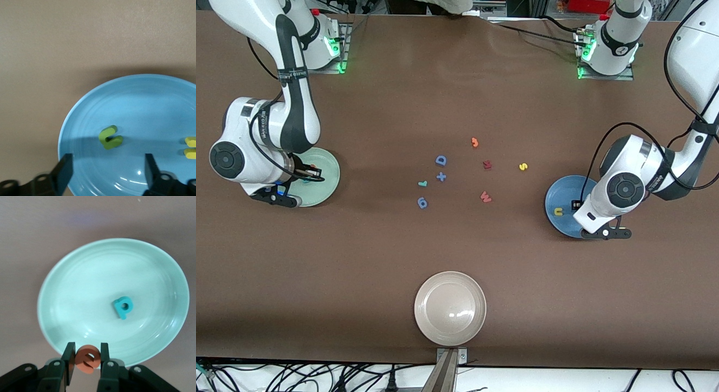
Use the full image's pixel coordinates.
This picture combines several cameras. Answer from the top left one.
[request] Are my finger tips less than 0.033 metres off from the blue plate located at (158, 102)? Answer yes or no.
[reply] no
